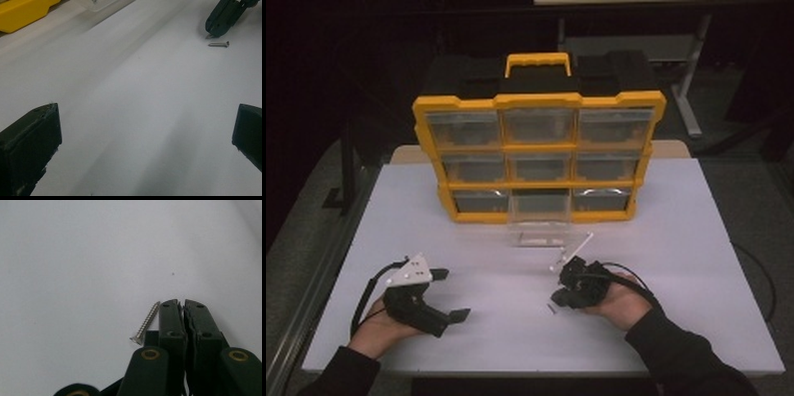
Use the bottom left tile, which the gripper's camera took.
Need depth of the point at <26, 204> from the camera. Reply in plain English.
Around 16 centimetres.
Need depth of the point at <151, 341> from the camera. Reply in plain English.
Around 8 centimetres.
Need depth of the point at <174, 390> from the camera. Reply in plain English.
Around 7 centimetres.
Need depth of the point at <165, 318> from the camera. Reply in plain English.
Around 9 centimetres.
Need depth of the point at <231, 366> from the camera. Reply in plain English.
Around 6 centimetres.
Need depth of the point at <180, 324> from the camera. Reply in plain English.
Around 8 centimetres.
